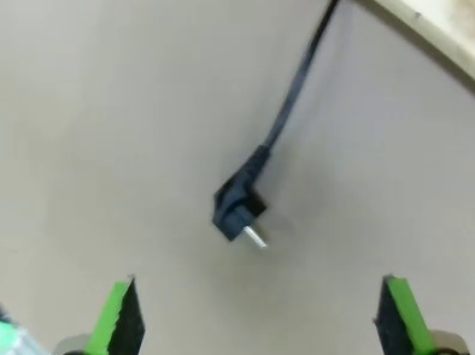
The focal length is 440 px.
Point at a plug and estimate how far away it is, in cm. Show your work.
Location: (240, 205)
Opposite edges: (215, 195), (260, 196)
Apparent size = √((260 - 215)² + (196 - 195)²) = 45 px
Real size ≈ 3.2 cm
Distance = focal length × real size / apparent size = 440 × 3.2 / 45 = 31.3 cm
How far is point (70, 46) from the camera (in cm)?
34.9
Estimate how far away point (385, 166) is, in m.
0.31
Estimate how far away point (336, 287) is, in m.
0.32
